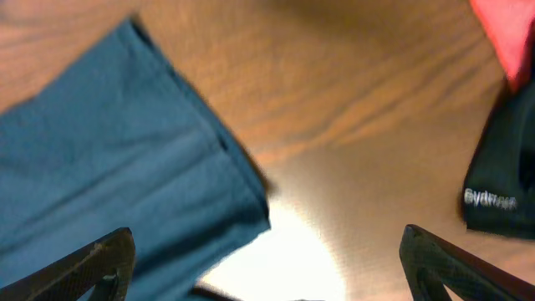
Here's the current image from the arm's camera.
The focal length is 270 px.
Question: Is the navy cloth at (123, 157) on the gripper's right or left side?
Answer: The answer is left.

Question: Tell me whether the jaws would still fall short of the navy cloth at (123, 157) once pushed 240 mm along their axis. (yes/no)
Answer: No.

